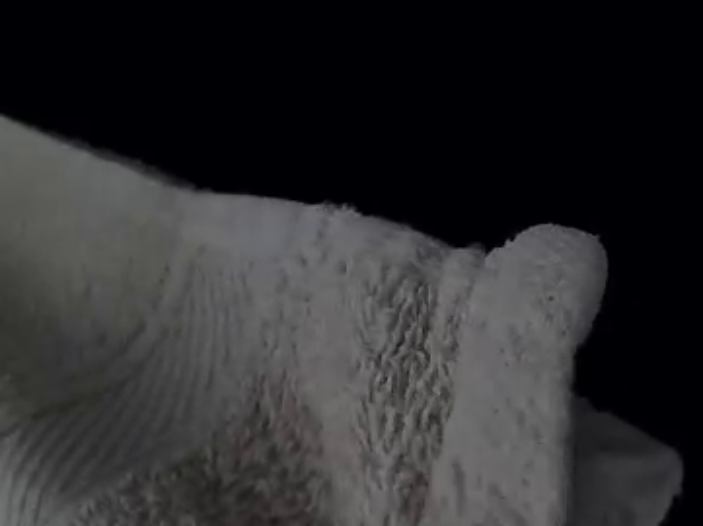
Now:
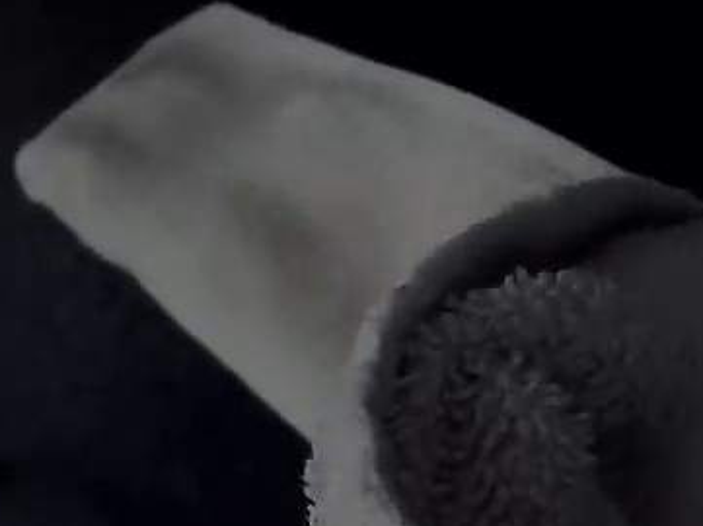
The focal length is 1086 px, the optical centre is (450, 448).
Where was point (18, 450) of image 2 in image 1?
out of view
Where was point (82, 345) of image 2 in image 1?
out of view
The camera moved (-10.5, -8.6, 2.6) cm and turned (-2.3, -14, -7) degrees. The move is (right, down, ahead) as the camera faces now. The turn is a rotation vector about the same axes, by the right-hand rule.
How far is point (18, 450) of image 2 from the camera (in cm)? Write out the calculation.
In image 1: out of view, so can't triangulate
Depth by eye ≈ 41.7 cm
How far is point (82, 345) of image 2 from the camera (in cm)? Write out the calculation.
In image 1: out of view, so can't triangulate
Depth by eye ≈ 39.3 cm
